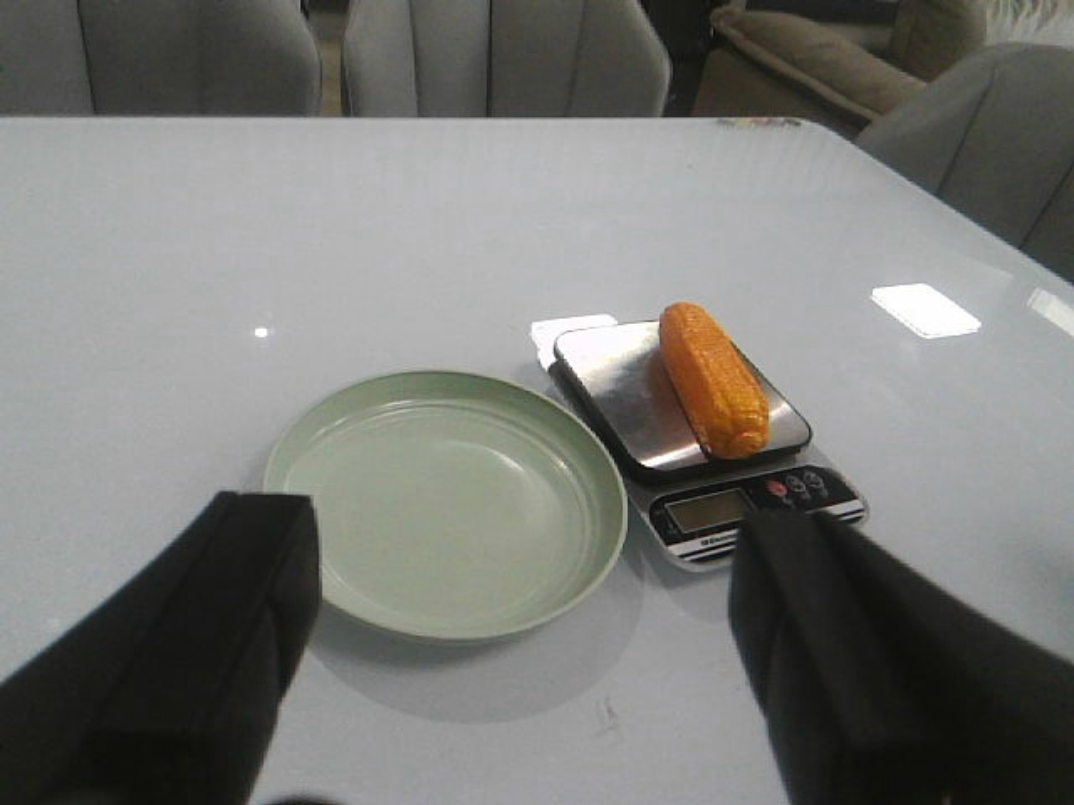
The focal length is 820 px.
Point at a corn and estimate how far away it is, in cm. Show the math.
Position in the image: (714, 378)
Opposite edges: (679, 396), (748, 362)
Size in pixels = √((748 − 679)² + (396 − 362)²) = 77 px
Actual size ≈ 4.7 cm
Distance = focal length × actual size / size in pixels = 820 × 4.7 / 77 = 50.1 cm
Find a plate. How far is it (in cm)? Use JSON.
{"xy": [445, 500], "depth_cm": 46.8}
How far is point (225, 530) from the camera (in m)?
0.099
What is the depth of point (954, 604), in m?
0.082
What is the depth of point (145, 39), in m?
1.003
